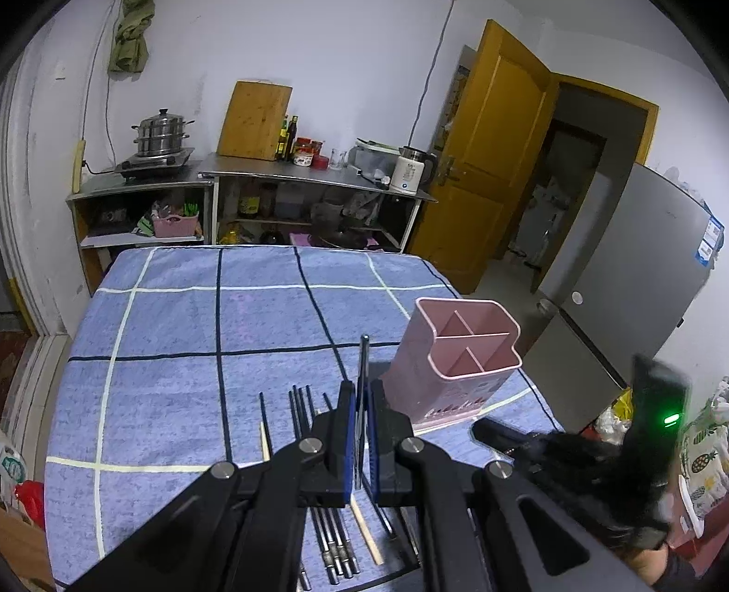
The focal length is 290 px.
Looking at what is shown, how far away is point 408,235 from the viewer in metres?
1.54

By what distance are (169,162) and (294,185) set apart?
2.340 ft

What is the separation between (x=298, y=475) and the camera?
63mm

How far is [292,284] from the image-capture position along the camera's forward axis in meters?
0.51

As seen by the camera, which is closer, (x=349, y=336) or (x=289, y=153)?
(x=349, y=336)

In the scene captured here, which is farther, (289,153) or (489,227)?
(489,227)

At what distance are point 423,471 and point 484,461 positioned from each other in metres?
0.33

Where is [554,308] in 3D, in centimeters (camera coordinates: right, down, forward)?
(198.9, 10.0, 249.7)

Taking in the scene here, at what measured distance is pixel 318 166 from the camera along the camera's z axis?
1.42 m

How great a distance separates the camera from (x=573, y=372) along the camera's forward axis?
3.143 feet

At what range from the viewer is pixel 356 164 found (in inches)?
60.67

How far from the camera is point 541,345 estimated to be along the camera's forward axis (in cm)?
113.3

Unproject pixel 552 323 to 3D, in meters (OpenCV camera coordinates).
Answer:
(0.856, 0.109, 1.092)

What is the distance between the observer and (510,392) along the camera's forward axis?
42.3 cm

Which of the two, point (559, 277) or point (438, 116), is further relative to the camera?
point (559, 277)

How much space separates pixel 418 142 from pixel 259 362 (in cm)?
179.1

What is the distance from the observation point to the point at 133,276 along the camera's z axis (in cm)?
39.9

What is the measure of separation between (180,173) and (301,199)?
2.323 feet

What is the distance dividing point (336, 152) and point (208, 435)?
1569mm

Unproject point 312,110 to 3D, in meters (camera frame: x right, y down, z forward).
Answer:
(-0.281, -1.044, 1.332)

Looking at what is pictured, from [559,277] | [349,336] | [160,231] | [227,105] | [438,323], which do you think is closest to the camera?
[438,323]

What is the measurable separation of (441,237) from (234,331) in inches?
62.76

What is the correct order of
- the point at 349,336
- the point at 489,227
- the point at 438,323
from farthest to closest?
the point at 489,227
the point at 349,336
the point at 438,323
